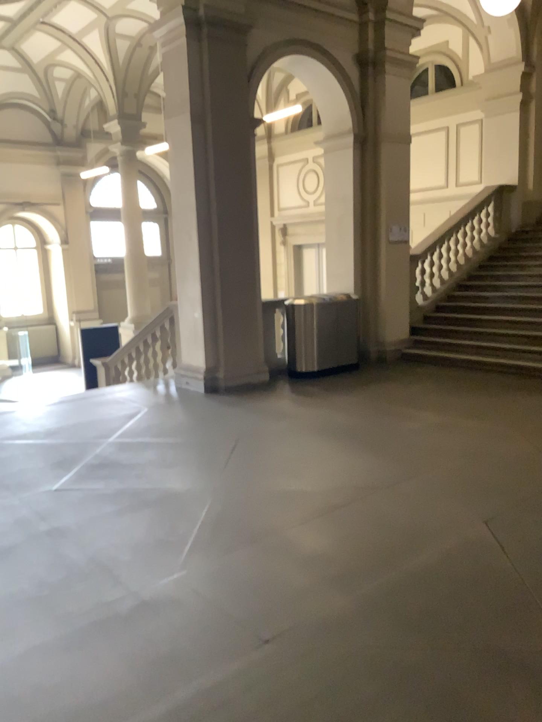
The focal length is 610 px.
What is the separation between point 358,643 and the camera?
2432 millimetres

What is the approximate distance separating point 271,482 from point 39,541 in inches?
60.3

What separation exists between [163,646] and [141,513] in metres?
1.36

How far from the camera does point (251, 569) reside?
120 inches

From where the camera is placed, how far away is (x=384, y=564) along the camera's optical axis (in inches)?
120

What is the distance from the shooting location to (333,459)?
459cm

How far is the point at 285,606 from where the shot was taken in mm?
2711

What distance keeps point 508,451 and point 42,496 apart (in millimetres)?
3377

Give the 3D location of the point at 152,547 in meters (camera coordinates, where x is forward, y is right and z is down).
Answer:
(3.31, -0.64, 1.06)

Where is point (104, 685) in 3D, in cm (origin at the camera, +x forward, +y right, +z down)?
(223, -61, 123)

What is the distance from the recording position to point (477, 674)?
223cm

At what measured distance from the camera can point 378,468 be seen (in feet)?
14.3

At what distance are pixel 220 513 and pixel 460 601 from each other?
154 cm

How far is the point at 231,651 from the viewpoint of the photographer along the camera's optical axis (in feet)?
7.90

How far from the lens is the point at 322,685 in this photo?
2.20m

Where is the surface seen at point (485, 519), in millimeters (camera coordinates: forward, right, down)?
(3492, 1244, 957)
